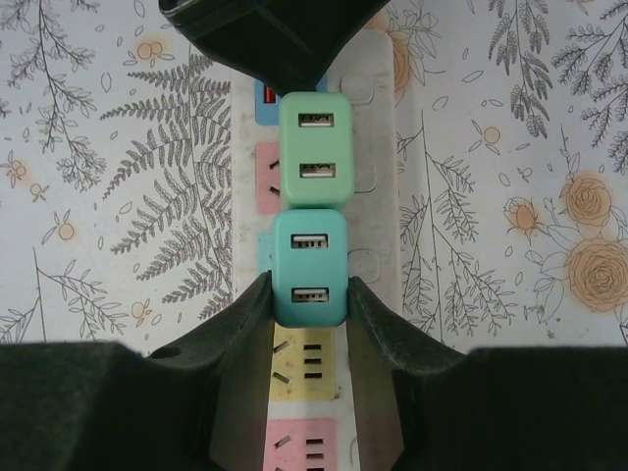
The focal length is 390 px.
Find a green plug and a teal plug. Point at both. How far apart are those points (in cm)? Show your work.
Green plug: pixel (314, 149), depth: about 13.2 cm
Teal plug: pixel (310, 265), depth: about 12.9 cm
Difference in the image plane: about 3.9 cm
Depth difference = 13.2 - 12.9 = 0.3 cm
Distance = sqrt(difference in the image plane^2 + depth difference^2) = sqrt(3.9^2 + 0.3^2) = 3.9 cm
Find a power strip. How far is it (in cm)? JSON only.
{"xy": [378, 245], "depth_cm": 17.8}
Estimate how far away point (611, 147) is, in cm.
21.7
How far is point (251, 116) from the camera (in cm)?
18.0
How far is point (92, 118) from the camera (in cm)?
20.7
